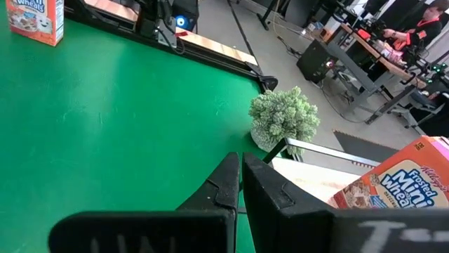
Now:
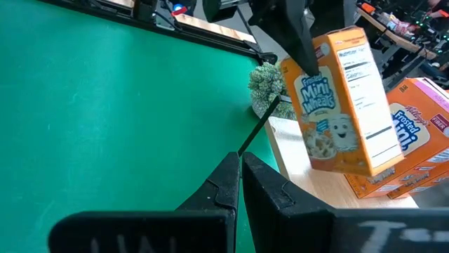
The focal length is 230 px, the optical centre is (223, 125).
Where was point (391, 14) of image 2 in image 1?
[385, 42]
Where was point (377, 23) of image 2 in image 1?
[371, 49]
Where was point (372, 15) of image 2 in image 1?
[367, 41]
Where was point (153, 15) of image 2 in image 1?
[156, 31]
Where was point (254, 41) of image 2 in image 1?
[255, 62]
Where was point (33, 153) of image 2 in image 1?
[11, 180]
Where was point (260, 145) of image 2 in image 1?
hidden
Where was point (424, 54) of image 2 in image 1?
[415, 83]
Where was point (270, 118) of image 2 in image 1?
[275, 159]
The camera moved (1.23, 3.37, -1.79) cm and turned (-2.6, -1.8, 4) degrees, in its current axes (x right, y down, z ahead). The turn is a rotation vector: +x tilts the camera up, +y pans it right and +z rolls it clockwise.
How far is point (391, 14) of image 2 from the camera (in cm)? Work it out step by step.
Same point in image 1: (385, 42)
Lens distortion: small
Corrected for the turn = (385, 42) rotated by (2.6, 1.8, -4) degrees = (392, 16)
Shift in y = 16 − 14 = 2 px, too small to triangulate
Estimated depth ≈ 296.5 cm
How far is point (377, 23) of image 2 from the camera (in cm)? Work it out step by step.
Same point in image 1: (371, 49)
Lens distortion: small
Corrected for the turn = (371, 49) rotated by (2.6, 1.8, -4) degrees = (378, 25)
Shift in y = 25 − 23 = 2 px, too small to triangulate
Estimated depth ≈ 291.6 cm
